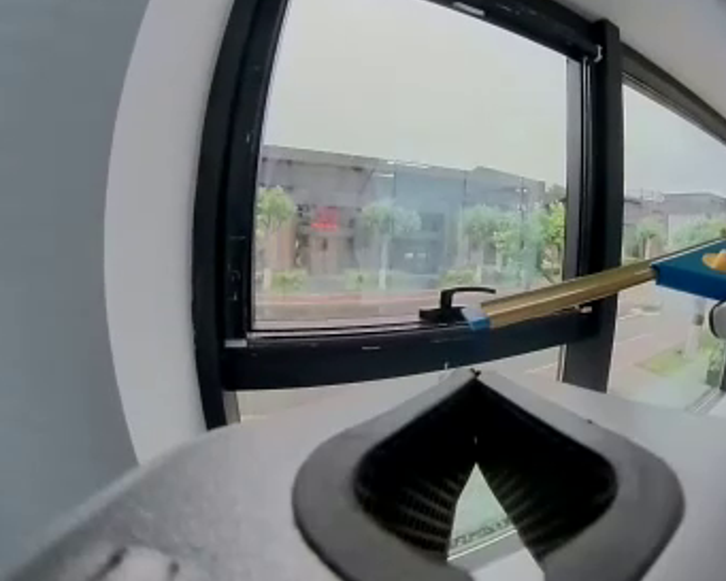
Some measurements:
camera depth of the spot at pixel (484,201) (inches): 27.0
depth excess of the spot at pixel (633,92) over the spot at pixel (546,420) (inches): 24.0
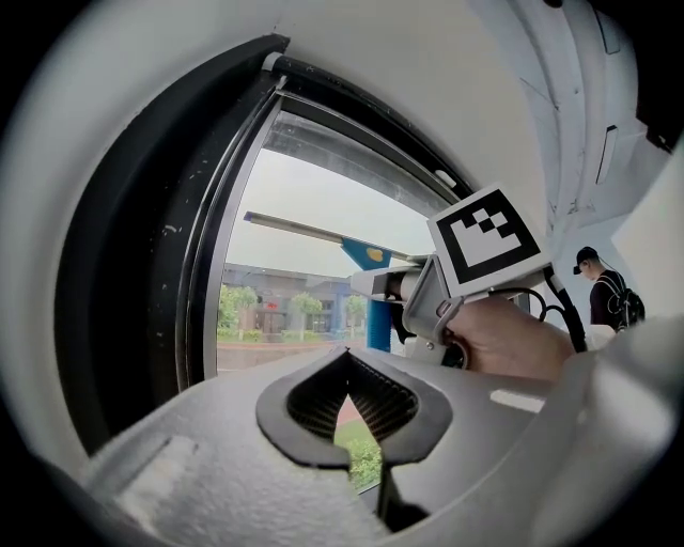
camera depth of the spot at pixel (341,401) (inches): 3.5
